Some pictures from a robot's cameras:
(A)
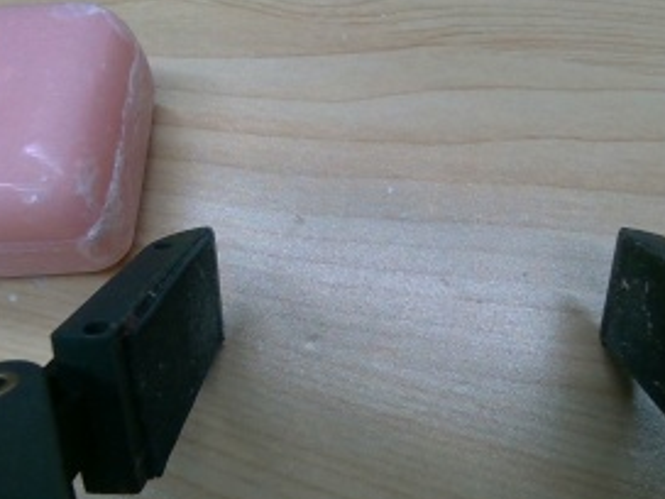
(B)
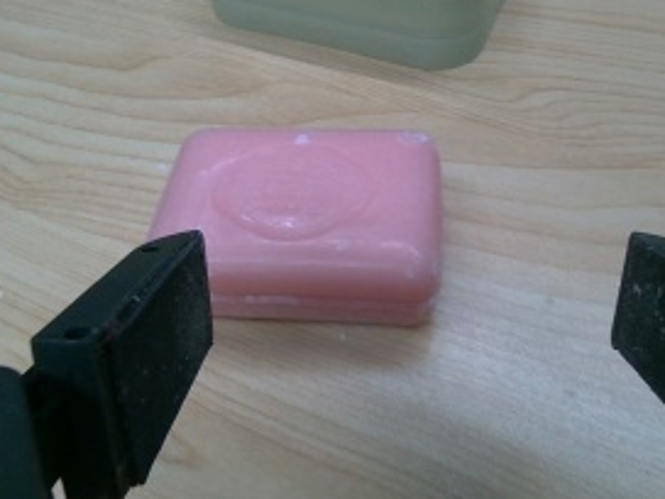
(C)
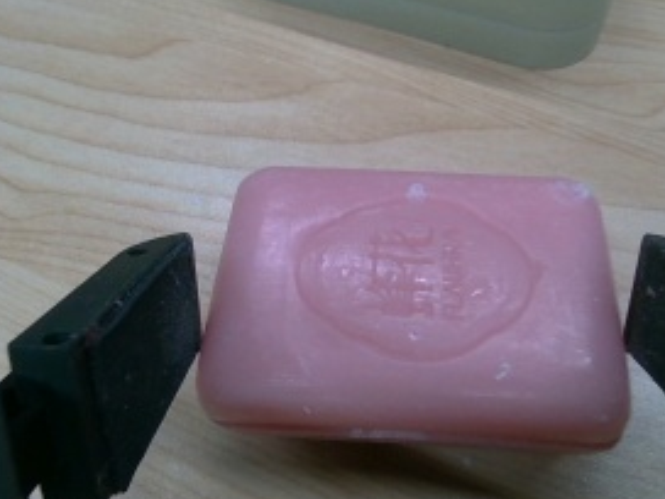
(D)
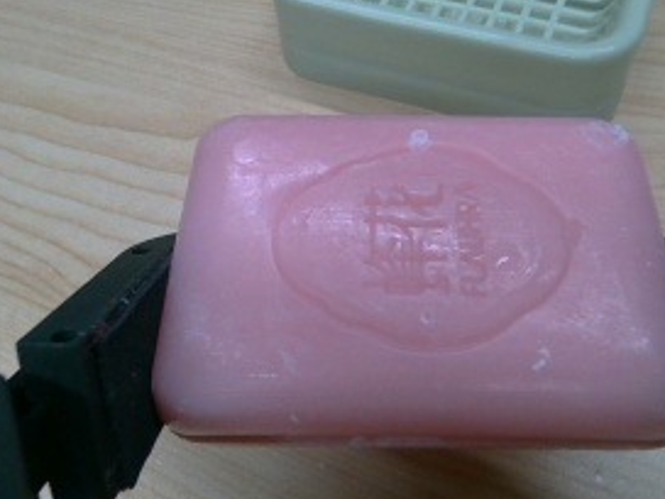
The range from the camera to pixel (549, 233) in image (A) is eleven centimetres.
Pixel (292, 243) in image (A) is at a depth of eleven centimetres.
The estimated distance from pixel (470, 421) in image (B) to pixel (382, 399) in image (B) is two centimetres.
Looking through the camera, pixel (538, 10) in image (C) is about fourteen centimetres away.
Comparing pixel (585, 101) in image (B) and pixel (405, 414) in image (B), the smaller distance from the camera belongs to pixel (405, 414) in image (B).
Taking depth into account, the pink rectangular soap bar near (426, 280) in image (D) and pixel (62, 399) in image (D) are five centimetres apart.
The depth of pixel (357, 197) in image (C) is nine centimetres.
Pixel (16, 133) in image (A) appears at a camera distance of ten centimetres.
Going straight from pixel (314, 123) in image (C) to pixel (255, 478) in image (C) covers nine centimetres.
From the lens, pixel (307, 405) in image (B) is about fourteen centimetres away.
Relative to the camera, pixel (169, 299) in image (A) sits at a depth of seven centimetres.
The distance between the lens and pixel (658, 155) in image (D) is sixteen centimetres.
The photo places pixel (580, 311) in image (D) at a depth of seven centimetres.
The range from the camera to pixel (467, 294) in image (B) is fifteen centimetres.
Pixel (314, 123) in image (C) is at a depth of fifteen centimetres.
